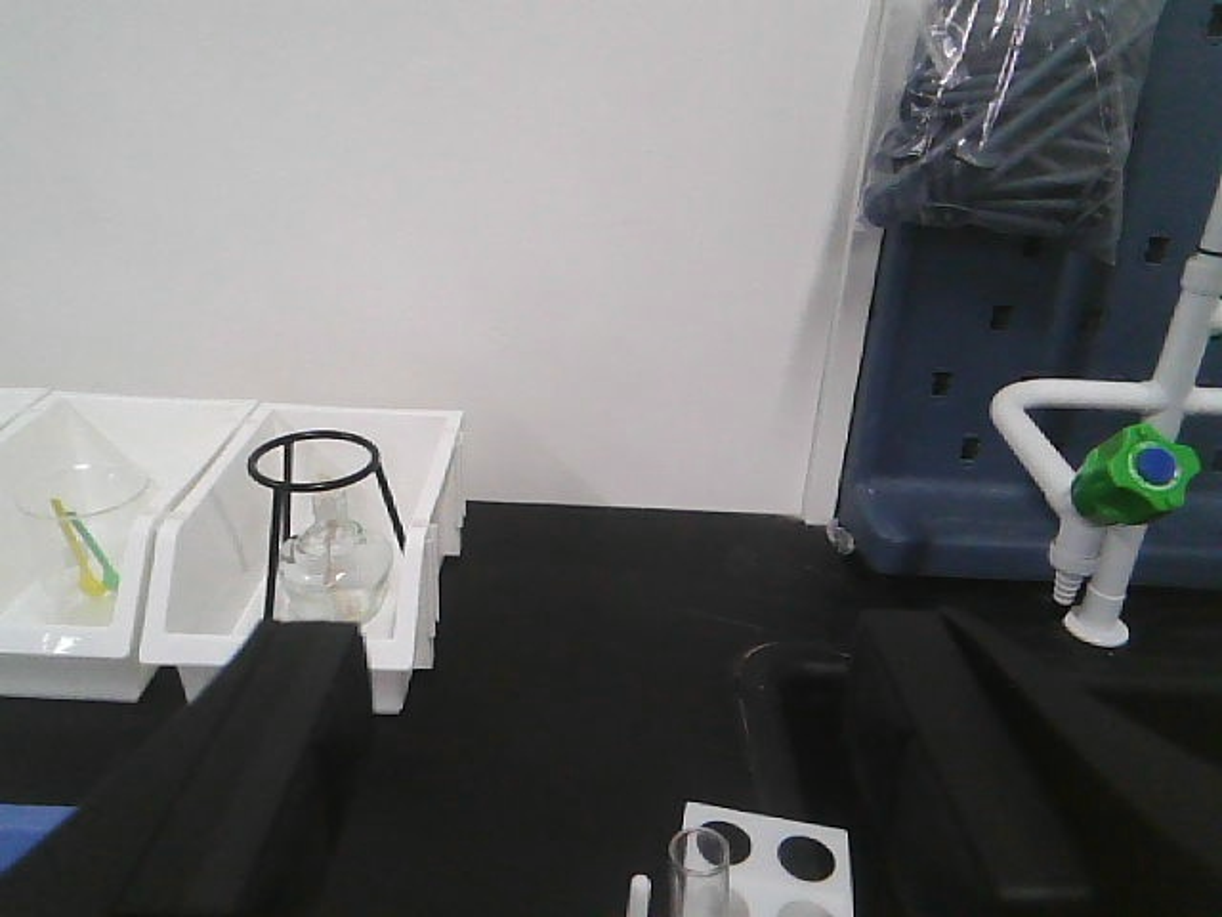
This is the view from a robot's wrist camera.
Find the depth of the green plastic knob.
About 424 millimetres.

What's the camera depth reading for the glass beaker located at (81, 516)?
About 581 millimetres.

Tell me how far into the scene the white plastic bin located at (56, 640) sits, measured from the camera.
About 535 millimetres.

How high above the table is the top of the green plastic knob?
About 234 millimetres.

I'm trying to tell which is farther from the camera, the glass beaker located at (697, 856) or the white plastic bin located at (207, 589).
The white plastic bin.

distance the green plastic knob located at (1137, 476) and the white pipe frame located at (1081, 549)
About 68 millimetres.

